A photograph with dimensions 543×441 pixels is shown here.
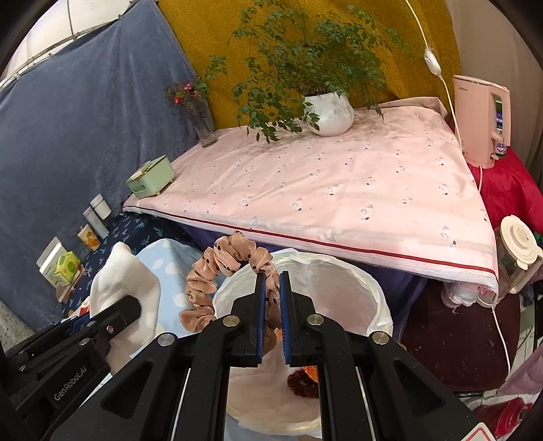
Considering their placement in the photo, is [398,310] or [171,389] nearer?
[171,389]

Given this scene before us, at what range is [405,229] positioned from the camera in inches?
9.89

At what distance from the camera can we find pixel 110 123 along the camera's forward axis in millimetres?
765

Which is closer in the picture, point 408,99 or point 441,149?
point 441,149

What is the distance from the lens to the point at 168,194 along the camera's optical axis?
2.162ft

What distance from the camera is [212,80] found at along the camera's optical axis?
881mm

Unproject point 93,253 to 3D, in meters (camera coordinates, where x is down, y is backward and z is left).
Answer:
(0.131, -0.787, 0.928)

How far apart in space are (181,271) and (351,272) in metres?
0.36

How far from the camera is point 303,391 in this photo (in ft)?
1.03

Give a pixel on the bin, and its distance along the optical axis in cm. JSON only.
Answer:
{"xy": [380, 299], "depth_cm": 21.3}

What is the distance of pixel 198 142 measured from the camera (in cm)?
123.9

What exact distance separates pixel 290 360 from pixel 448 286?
35.2cm

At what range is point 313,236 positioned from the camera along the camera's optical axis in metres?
0.31

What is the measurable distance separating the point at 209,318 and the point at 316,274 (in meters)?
0.23

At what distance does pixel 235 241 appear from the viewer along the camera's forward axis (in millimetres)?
128

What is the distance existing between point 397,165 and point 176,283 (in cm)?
52.1

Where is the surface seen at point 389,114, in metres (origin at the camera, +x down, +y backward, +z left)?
(-0.399, -0.579, -0.412)

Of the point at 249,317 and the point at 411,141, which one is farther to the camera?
the point at 411,141
